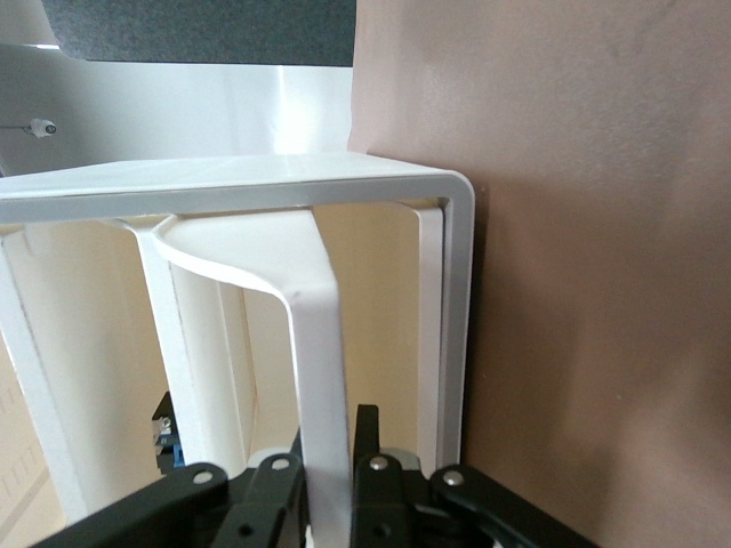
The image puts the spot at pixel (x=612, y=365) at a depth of 13.9 cm.
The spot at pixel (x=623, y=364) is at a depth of 13.4 cm.
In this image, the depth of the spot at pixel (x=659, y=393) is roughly 12.1 cm.
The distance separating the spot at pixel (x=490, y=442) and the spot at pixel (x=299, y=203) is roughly 15.7 cm.
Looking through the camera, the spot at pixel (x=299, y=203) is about 20.3 cm away.
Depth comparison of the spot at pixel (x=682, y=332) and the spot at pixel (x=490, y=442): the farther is the spot at pixel (x=490, y=442).
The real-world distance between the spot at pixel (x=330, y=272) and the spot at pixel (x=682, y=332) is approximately 9.4 cm.
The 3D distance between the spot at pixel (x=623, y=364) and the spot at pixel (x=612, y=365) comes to 0.5 cm.
